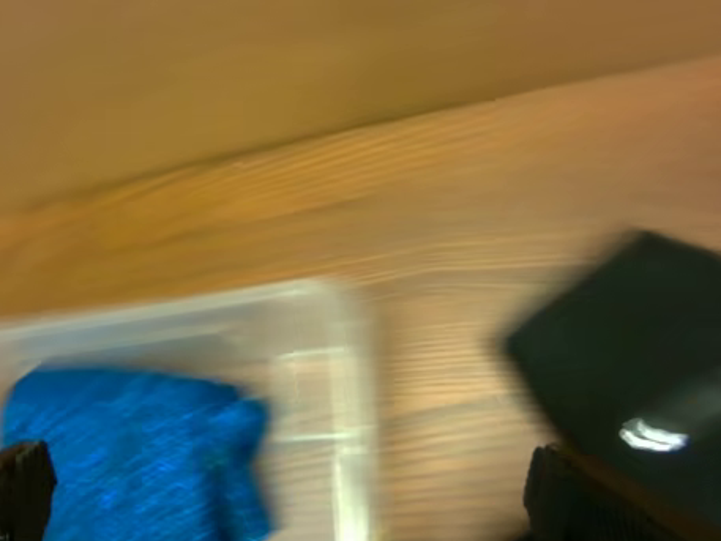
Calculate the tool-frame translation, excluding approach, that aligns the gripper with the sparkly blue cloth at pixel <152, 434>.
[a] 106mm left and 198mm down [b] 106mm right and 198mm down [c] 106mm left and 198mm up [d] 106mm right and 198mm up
[a]

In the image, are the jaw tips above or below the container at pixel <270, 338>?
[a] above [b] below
[b]

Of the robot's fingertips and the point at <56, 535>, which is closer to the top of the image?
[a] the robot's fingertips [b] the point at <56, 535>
[a]

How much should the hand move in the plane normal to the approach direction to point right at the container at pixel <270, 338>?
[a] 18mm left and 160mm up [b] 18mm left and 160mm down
[b]

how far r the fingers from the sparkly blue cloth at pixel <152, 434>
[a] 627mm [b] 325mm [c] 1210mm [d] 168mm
[b]

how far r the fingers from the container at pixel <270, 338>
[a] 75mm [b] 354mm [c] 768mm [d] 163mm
[b]

